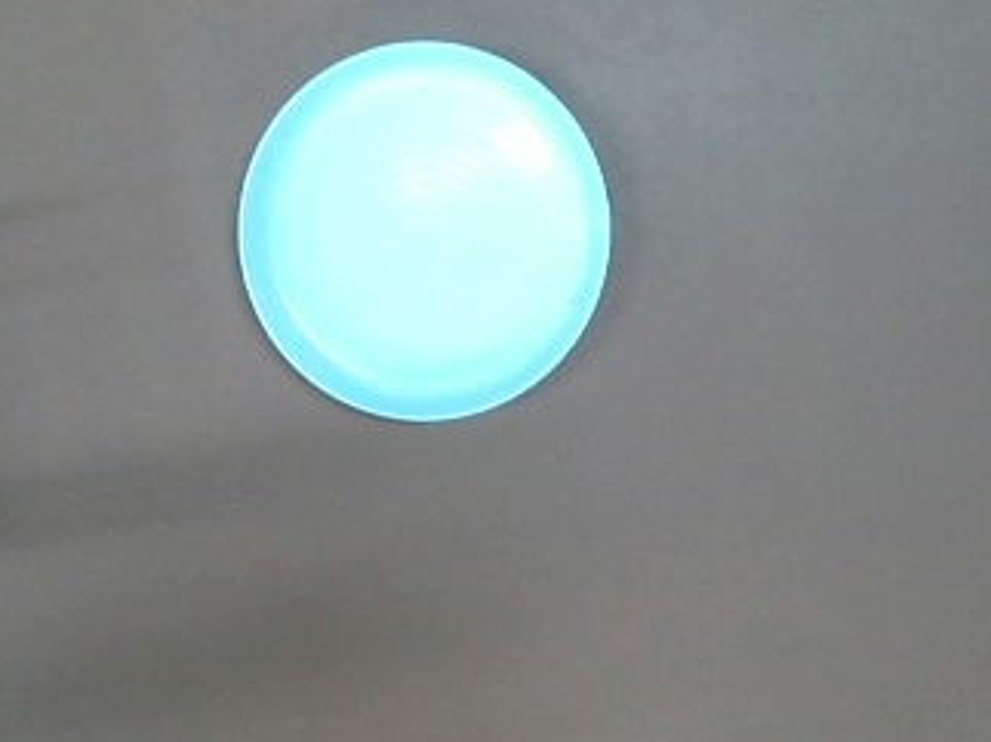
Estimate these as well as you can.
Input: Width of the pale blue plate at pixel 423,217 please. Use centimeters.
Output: Roughly 18.5 centimeters
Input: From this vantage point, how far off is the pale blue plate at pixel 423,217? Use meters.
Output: Roughly 0.608 meters
